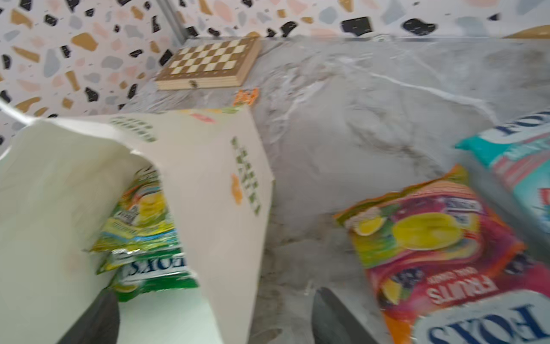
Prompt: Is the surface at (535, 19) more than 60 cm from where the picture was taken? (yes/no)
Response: No

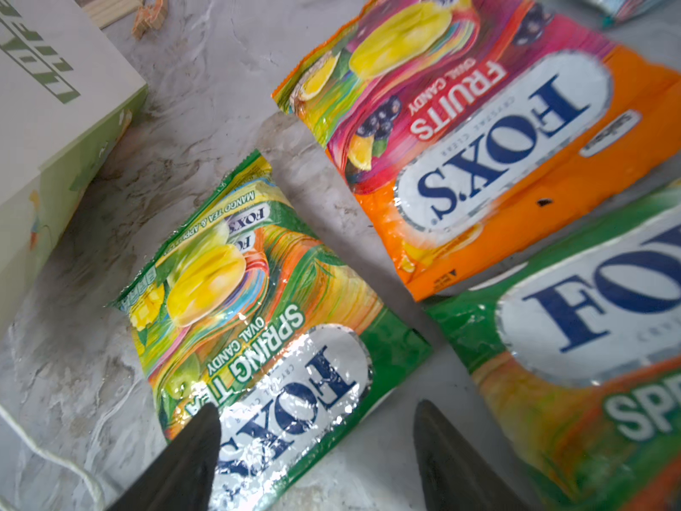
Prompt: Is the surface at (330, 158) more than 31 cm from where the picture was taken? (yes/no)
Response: No

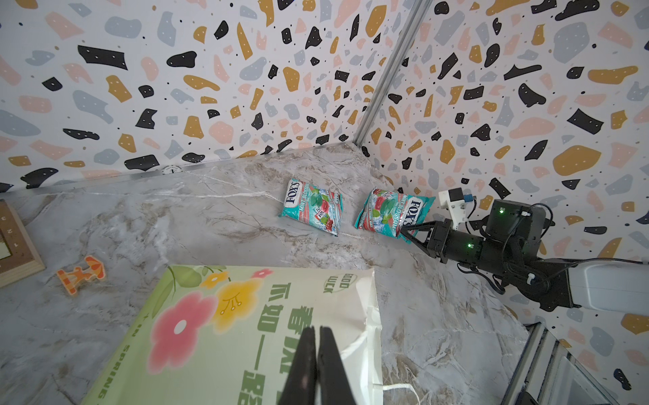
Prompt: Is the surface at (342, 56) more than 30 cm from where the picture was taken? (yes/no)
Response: Yes

